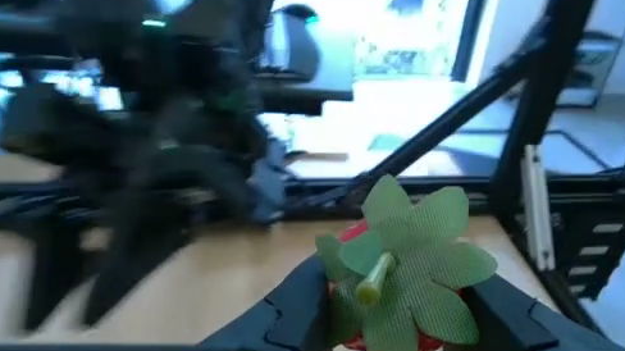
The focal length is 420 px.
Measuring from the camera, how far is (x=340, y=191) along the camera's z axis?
0.52 meters

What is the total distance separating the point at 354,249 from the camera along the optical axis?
0.284ft

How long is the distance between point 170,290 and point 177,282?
1.1 cm

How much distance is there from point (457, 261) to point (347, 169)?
55.1 centimetres

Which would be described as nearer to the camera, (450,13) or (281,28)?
(281,28)

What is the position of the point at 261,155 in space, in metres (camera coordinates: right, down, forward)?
(-0.058, -0.022, 0.489)

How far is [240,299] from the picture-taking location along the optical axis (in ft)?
1.38

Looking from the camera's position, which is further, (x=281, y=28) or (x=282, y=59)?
(x=281, y=28)

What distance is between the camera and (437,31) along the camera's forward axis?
302.4 centimetres

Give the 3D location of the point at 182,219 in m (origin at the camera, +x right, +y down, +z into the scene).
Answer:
(-0.087, 0.030, 0.288)

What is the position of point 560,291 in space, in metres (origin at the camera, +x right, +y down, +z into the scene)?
(0.270, 0.127, 0.424)

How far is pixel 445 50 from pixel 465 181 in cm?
279.8

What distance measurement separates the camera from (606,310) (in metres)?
1.28

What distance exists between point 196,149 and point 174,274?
0.23 metres

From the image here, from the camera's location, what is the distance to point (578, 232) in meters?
0.55

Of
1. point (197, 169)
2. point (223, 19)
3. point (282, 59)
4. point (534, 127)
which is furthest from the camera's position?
point (282, 59)

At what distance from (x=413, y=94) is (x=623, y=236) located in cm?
244.4

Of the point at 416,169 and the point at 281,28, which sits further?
the point at 281,28

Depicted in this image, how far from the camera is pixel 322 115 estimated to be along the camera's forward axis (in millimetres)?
767

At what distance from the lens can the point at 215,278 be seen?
0.44 m

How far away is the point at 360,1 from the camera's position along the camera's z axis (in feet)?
9.75

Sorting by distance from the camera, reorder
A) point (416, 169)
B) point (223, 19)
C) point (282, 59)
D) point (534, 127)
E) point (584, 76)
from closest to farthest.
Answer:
1. point (223, 19)
2. point (534, 127)
3. point (416, 169)
4. point (282, 59)
5. point (584, 76)

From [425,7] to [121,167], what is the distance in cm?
307.3
